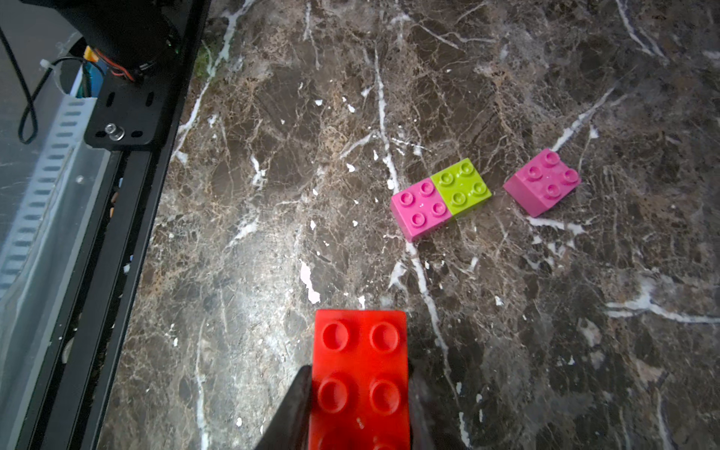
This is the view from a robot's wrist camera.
If a laser dot intended for the red toy brick at pixel (x=358, y=413) fell on the small pink plastic brick at pixel (x=543, y=182), would the dot be off to the right or left of where it should be?

Right

If the photo is revealed on screen with a downward wipe, which of the lime-green studded plastic brick at pixel (x=461, y=186) or the red toy brick at pixel (x=358, y=413) shows up first?

The lime-green studded plastic brick

On a centred gripper, which side is a bumper pad against the small pink plastic brick at pixel (x=543, y=182) least needed, right or left?

Left

If a horizontal line swept down the image from its top edge, which would it touch first, the small pink plastic brick at pixel (x=543, y=182) or the red toy brick at pixel (x=358, y=413)?

The small pink plastic brick

Would it be a mistake to say the red toy brick at pixel (x=358, y=413) is farther from the camera than the small pink plastic brick at pixel (x=543, y=182)?

Yes

